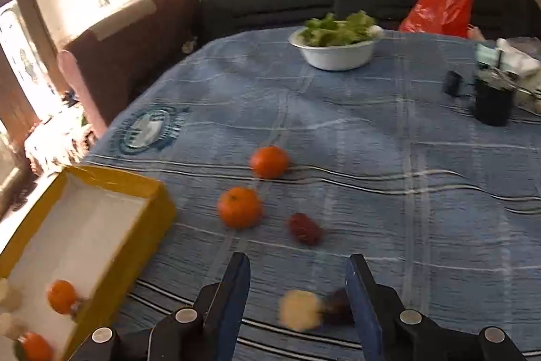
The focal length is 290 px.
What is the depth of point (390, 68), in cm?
42.4
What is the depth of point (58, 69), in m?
2.191
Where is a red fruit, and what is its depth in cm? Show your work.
Position in the image: (303, 228)
Endpoints: (290, 216), (318, 243)
Apparent size = sqrt((318 - 290)**2 + (243 - 216)**2) = 39 px
True size ~ 3.2 cm
Depth = focal length * true size / apparent size = 290 * 3.2 / 39 = 23.8 cm
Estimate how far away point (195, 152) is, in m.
0.354
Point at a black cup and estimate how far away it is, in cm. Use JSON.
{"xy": [492, 100], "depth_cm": 27.4}
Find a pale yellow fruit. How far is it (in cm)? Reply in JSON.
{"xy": [298, 310], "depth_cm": 18.4}
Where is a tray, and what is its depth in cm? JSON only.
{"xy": [158, 219], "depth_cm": 25.2}
